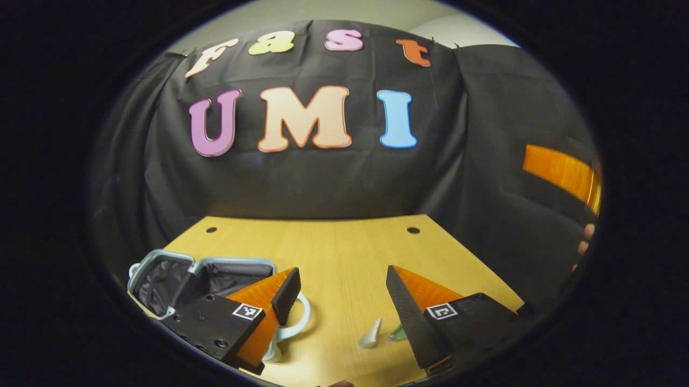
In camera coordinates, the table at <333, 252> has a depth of 48.1 centimeters.
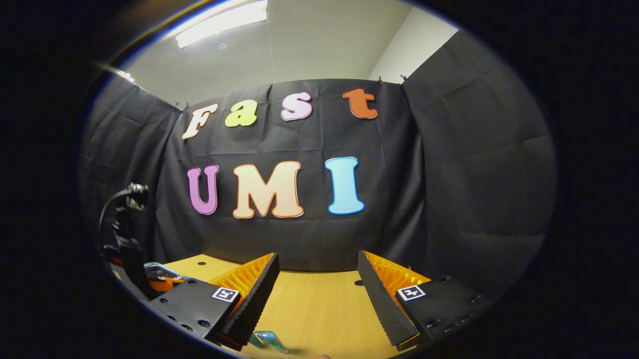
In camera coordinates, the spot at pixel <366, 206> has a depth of 73.8 centimeters.
